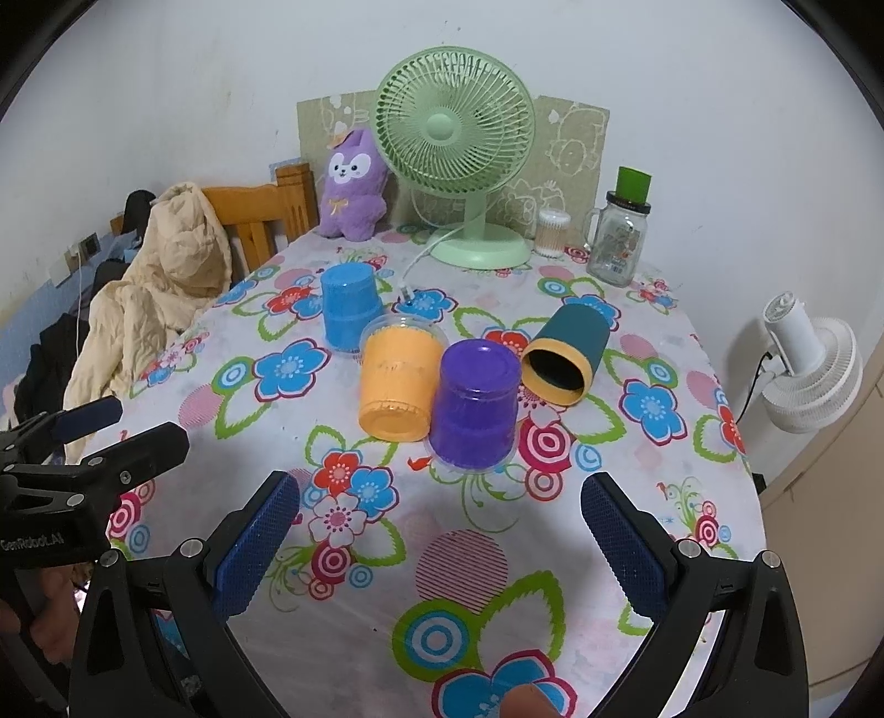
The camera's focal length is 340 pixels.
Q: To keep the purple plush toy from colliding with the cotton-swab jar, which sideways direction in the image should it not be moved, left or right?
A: right
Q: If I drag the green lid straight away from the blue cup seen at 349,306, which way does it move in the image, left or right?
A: right
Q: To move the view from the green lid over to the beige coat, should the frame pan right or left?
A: left
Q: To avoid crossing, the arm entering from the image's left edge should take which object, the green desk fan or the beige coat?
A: the beige coat
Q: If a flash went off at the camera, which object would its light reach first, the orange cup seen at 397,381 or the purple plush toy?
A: the orange cup
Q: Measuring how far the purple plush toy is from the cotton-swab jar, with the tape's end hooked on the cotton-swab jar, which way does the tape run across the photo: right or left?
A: left
